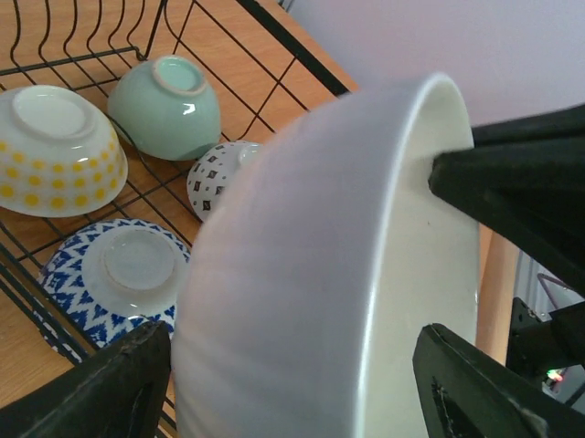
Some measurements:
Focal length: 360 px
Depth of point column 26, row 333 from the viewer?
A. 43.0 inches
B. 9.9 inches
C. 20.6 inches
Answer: B.
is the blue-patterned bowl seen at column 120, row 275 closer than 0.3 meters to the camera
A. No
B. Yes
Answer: B.
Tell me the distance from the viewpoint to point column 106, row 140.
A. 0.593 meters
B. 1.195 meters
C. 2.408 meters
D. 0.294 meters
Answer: D.
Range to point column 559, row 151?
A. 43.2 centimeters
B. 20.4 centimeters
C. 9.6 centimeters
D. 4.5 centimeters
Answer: C.
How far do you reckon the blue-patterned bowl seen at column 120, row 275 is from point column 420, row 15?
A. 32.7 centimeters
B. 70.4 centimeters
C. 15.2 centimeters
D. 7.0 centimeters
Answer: B.
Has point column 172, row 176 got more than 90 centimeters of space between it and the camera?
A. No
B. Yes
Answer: A.
